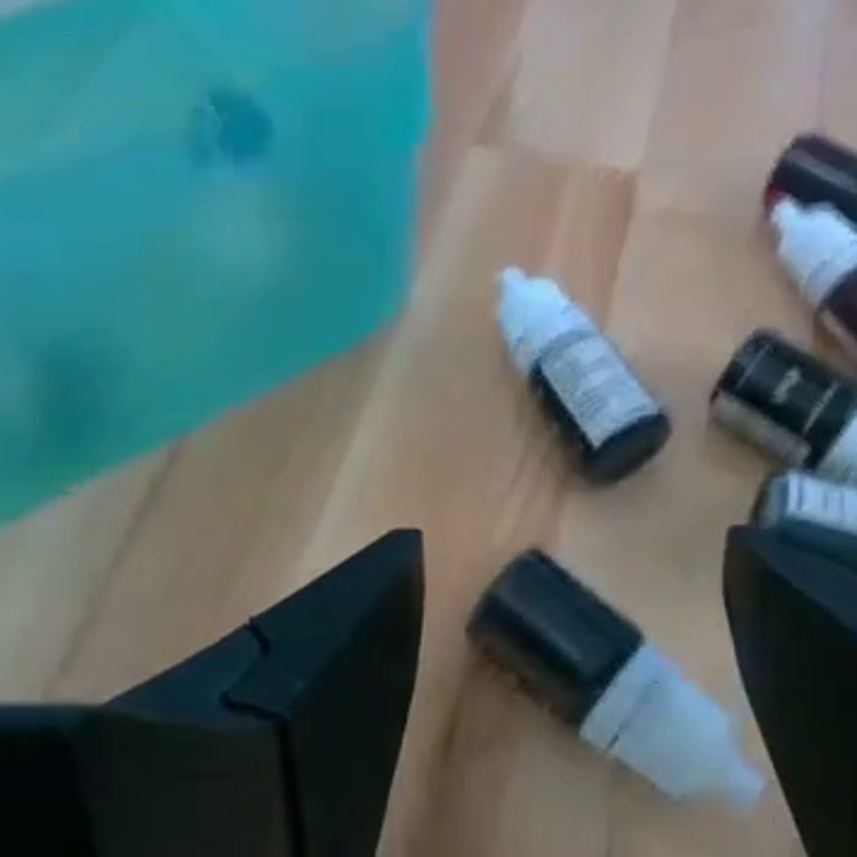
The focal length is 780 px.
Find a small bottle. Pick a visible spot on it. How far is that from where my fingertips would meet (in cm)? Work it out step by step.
Where the fingertips would meet: at (580, 567), depth ~ 11.0 cm
Small bottle: at (595, 675), depth ~ 11.3 cm
Ahead = object depth - fingertip depth = 11.3 - 11.0 = 0.3 cm
Right of the fingertips ~ 0.3 cm
Down from the fingertips ~ 1.7 cm
Straight-line distance = sqrt(ahead**2 + right**2 + down**2) = sqrt(0.3**2 + 0.3**2 + 1.7**2) = 1.8 cm
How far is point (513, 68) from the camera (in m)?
0.217
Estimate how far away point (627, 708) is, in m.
0.112
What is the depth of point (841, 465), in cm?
13.7
